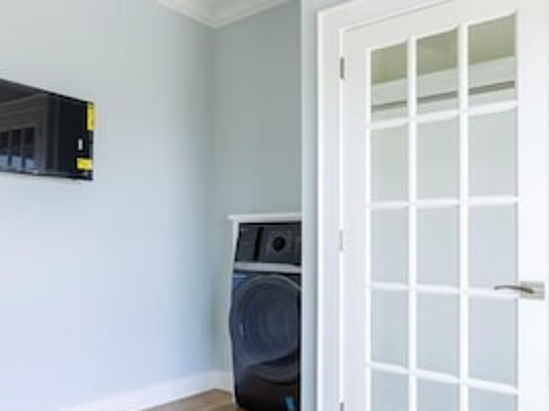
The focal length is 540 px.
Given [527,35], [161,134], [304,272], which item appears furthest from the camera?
[161,134]

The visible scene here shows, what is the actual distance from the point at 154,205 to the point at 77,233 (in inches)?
25.5

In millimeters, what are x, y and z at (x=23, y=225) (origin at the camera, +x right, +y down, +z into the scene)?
(-1311, 105, 2587)

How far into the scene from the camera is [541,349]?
2114mm

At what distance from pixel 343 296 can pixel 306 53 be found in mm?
1155

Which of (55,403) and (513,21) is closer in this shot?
(513,21)

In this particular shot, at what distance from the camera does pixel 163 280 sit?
3.46 m

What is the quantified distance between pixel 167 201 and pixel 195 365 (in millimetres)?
1166

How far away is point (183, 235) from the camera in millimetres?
3643

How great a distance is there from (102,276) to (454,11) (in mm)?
2157

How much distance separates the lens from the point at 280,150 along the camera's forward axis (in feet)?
12.0

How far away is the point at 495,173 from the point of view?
7.49ft

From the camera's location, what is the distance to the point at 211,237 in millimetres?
3867

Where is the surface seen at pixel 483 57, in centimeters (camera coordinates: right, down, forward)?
(75, -55, 232)

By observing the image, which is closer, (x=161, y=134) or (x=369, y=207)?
(x=369, y=207)

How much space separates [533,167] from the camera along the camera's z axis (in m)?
2.17

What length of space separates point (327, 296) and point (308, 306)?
0.41 ft

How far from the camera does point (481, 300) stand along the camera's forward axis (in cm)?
227

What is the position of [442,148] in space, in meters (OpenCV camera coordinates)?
(0.63, -0.22, 2.38)

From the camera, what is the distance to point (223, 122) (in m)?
3.92

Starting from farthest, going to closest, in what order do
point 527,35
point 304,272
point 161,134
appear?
point 161,134 → point 304,272 → point 527,35

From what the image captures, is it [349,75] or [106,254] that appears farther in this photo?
[106,254]

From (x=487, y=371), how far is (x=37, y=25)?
2633mm
